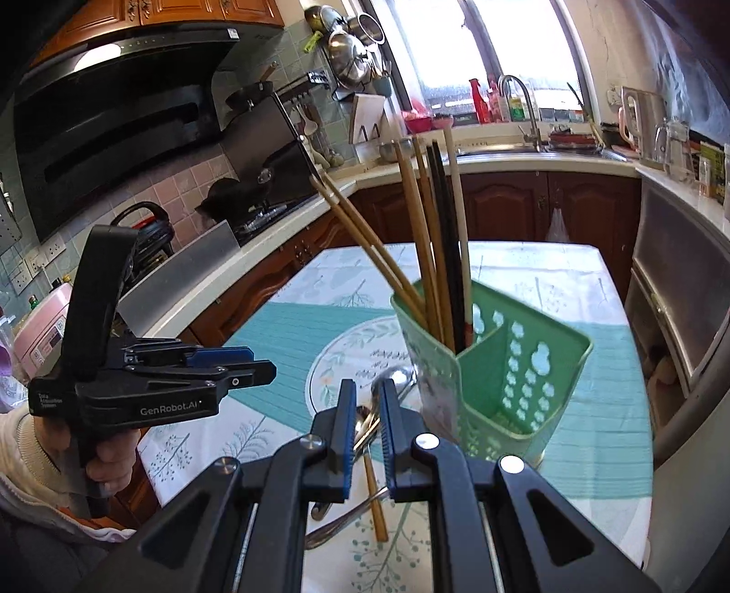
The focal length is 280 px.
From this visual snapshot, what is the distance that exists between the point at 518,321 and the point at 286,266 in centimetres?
64.0

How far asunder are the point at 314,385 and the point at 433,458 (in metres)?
0.287

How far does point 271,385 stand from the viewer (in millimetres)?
364

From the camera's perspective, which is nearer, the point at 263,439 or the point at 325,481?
the point at 325,481

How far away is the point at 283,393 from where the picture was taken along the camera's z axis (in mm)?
345

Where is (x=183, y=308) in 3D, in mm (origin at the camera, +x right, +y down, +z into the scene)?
(-353, -10, 453)

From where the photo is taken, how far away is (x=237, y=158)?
97.1cm

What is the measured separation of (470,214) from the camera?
2.872 ft

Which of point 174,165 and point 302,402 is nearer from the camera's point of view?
point 302,402

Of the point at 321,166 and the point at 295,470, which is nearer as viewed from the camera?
the point at 295,470

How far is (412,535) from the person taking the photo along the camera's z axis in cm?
16.6

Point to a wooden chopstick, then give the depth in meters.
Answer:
(376, 507), 0.191 meters

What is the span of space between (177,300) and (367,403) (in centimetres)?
46.1

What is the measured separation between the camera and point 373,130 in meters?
1.067

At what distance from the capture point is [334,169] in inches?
44.01

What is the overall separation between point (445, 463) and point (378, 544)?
172mm

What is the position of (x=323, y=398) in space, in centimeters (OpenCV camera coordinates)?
(-5.1, 10.1, 31.8)

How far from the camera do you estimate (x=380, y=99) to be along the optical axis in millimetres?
1002
